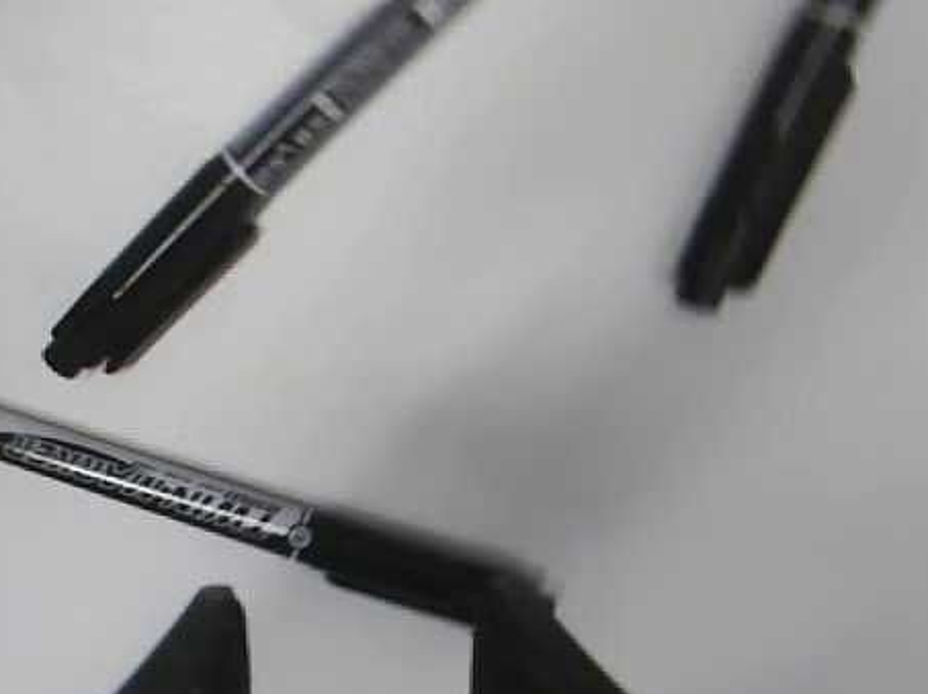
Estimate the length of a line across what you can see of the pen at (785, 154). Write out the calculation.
Real size ≈ 1.3 cm
Endpoints: (740, 132), (812, 167)
Size in the image = sqrt((812 - 740)^2 + (167 - 132)^2) = 80 px
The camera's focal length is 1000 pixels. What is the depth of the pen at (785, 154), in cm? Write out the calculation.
Distance = focal length * real size / size in the image = 1000 * 1.3 / 80 = 16.2 cm
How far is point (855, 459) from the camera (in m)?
0.179
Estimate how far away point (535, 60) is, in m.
0.160
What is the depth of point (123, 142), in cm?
17.0
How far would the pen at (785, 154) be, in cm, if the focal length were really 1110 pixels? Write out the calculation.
Distance = focal length * real size / size in the image = 1110 * 1.3 / 80 = 18.0 cm
